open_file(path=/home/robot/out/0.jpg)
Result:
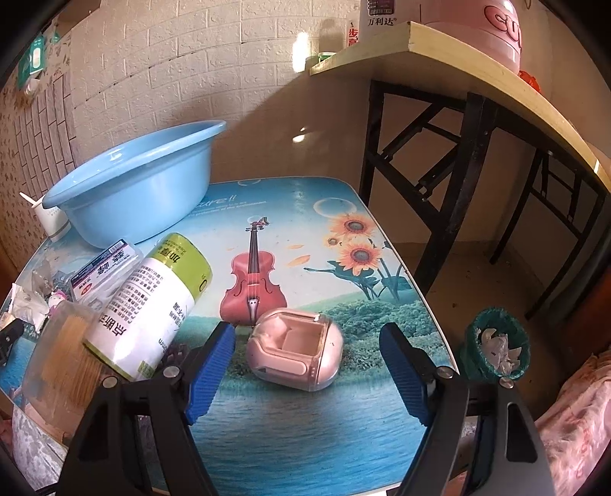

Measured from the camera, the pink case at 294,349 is 4.0 inches away.
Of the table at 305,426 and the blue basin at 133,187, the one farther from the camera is the blue basin.
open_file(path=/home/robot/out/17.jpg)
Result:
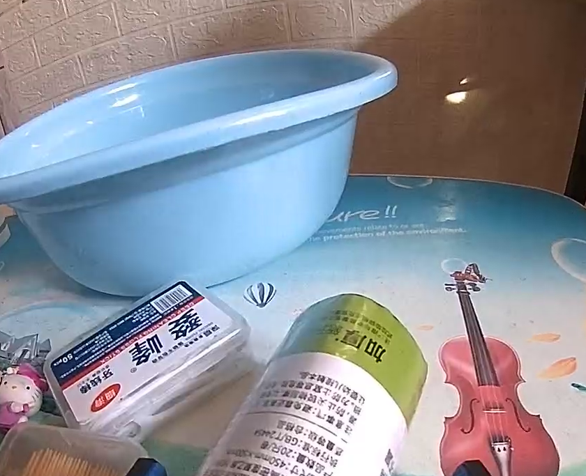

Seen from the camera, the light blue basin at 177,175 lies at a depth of 6.1 inches.
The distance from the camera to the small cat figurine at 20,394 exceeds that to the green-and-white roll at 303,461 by 2.5 inches.
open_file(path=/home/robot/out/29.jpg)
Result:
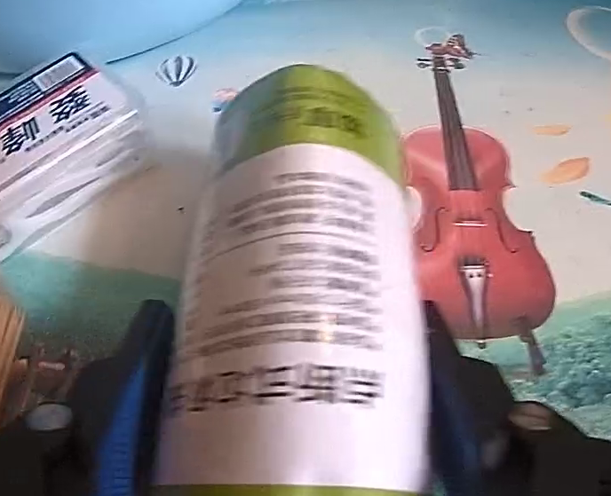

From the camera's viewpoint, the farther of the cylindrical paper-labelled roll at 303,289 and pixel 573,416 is pixel 573,416.
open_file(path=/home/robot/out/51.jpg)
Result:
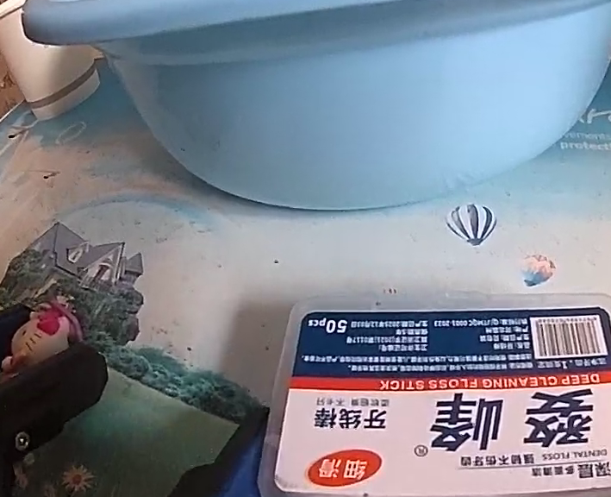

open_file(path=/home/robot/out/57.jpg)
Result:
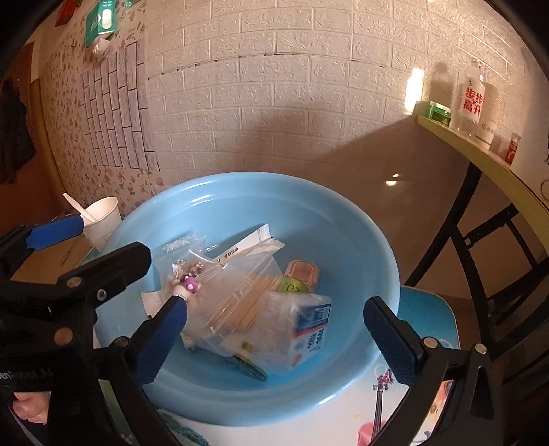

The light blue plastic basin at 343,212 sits 8.3 inches from the camera.
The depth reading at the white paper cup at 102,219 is 8.1 inches.
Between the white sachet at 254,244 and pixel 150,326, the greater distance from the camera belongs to the white sachet at 254,244.
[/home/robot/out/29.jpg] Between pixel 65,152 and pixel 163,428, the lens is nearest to pixel 163,428.
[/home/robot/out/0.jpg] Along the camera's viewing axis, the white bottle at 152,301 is 4.0 inches out.
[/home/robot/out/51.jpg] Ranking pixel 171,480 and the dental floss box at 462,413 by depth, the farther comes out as pixel 171,480.
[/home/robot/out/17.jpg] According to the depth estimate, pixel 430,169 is 28.4 inches from the camera.
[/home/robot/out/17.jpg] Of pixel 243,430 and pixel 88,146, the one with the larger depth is pixel 88,146.
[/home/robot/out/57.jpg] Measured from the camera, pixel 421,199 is 20.7 inches away.
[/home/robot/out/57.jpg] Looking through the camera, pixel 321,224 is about 9.2 inches away.
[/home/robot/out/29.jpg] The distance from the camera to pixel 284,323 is 3.4 inches.
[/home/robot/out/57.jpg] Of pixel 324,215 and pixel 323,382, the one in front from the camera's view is pixel 323,382.
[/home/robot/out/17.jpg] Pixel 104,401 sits 5.1 inches from the camera.
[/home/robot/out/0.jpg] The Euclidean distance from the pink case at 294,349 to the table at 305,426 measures 1.7 inches.
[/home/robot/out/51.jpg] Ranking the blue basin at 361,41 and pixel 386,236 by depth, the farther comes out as pixel 386,236.
